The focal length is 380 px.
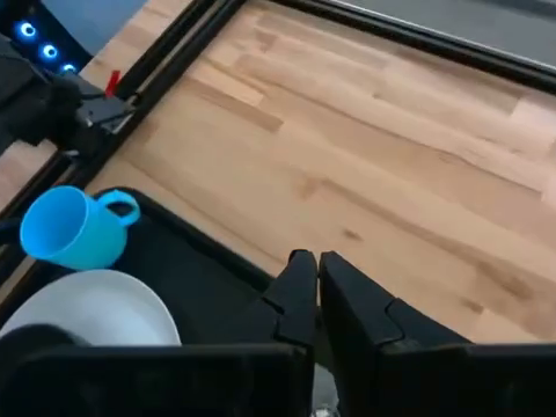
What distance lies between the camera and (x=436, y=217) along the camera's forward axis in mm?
422

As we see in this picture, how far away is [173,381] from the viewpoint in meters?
0.034

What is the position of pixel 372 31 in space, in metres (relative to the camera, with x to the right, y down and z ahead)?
(0.138, -0.258, 0.543)

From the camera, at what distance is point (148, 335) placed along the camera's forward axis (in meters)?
0.439

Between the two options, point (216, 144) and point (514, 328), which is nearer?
point (514, 328)

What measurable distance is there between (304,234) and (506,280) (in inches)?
8.75

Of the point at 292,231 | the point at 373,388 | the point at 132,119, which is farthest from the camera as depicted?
the point at 132,119

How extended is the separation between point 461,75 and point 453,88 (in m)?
0.023

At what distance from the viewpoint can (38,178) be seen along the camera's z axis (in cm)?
56.8

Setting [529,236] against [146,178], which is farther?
[146,178]

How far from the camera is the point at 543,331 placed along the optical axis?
0.355 meters

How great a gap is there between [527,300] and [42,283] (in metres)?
0.583

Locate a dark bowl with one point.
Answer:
[26,346]

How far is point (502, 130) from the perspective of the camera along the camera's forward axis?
1.450 feet

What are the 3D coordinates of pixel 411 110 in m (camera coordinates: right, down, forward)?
(0.173, -0.127, 0.481)

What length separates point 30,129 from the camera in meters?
0.456

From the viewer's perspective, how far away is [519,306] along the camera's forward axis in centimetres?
36.8

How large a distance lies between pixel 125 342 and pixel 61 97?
0.307 m

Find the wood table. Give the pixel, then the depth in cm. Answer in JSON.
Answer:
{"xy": [418, 163], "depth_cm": 45.1}
